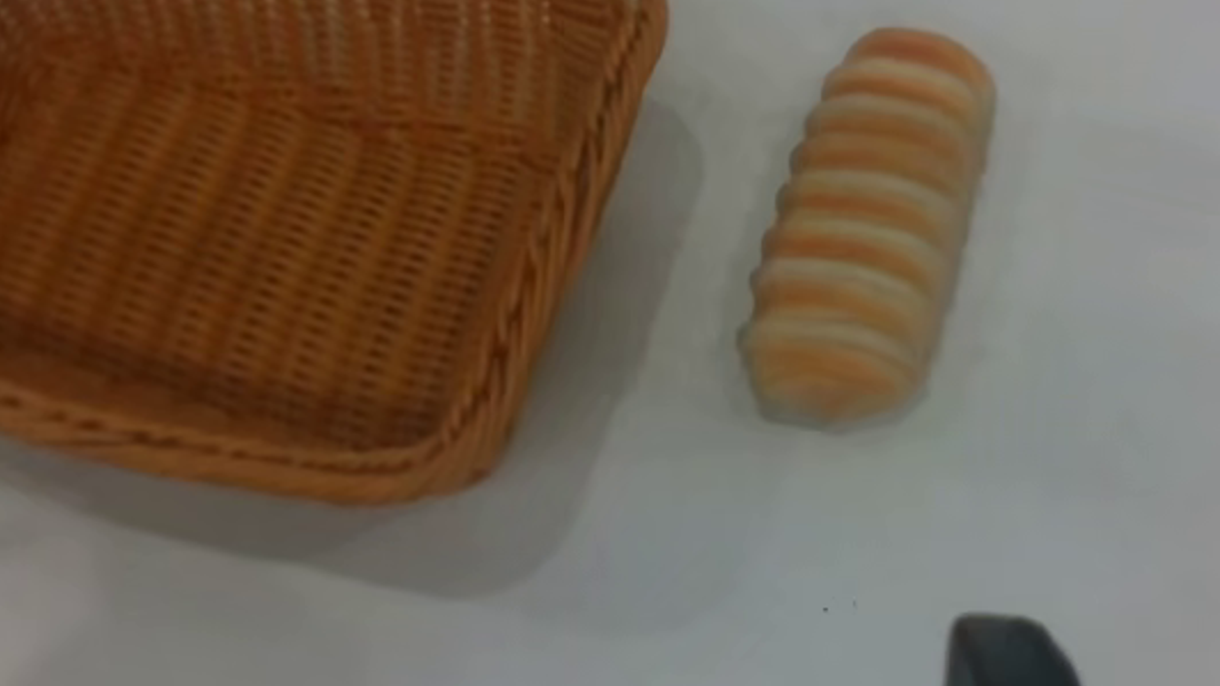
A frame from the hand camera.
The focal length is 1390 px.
- The bread: how wide?
- 2.5 inches.
- Estimate how far from the lens the basket is.
- 16.9 inches.
- What does the bread measure lengthwise?
- 5.7 inches.
